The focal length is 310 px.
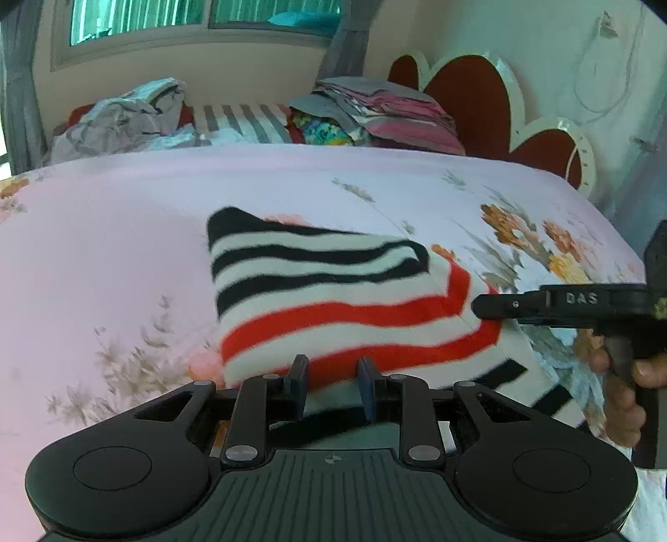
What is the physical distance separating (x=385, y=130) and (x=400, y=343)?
0.90 metres

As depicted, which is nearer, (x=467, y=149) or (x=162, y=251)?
(x=162, y=251)

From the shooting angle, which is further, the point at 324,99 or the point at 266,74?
the point at 266,74

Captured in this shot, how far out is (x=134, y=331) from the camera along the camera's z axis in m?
0.20

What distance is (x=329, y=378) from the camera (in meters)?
0.15

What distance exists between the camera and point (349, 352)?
0.17m

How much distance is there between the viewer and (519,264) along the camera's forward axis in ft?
1.24

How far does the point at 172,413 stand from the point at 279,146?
0.45 metres

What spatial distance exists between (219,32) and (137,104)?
2.288 feet

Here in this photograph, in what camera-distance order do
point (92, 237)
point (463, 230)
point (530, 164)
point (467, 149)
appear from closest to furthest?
point (92, 237) < point (463, 230) < point (530, 164) < point (467, 149)

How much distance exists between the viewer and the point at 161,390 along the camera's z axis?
0.17m

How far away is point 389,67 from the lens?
1.59m

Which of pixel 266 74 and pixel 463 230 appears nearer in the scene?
pixel 463 230

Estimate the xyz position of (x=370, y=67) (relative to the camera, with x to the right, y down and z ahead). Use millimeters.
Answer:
(222, -1378, 1576)

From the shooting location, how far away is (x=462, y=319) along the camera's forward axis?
0.708 feet

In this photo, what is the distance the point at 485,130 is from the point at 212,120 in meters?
1.25

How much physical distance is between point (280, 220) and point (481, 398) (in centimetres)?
28.0

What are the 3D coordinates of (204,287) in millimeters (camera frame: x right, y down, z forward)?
(-107, -1, 242)

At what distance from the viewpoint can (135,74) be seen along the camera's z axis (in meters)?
1.06

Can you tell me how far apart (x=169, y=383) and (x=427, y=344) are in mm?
173

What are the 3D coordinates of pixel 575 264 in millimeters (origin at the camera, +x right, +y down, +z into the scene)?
(425, -44, 429)

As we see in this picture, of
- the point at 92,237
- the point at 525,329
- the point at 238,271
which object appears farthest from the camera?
the point at 525,329

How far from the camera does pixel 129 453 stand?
0.170 feet
